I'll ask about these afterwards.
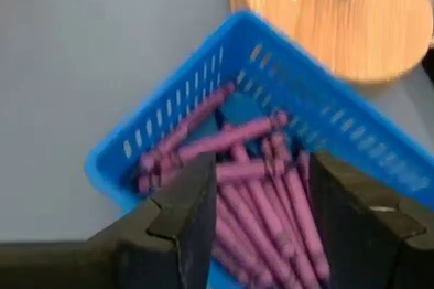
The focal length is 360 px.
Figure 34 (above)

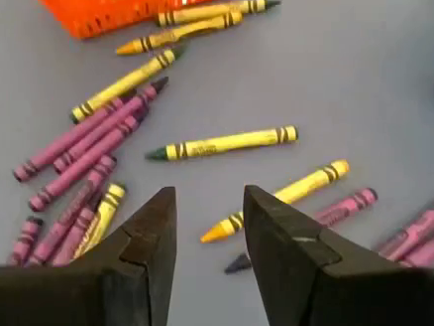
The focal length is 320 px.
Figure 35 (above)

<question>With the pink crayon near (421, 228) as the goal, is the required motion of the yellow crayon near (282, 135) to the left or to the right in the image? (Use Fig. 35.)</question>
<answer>right</answer>
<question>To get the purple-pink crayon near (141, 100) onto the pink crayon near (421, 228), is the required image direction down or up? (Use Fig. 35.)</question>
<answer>down</answer>
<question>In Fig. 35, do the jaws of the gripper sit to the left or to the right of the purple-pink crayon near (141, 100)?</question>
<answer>right</answer>
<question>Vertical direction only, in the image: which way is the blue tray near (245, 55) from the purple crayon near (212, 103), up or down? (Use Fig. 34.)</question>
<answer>up</answer>
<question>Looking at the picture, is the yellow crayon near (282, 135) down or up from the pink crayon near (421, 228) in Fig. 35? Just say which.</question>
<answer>up</answer>
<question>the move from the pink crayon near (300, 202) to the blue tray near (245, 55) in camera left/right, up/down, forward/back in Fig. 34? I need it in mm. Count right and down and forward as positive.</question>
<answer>-29, -81, +7</answer>
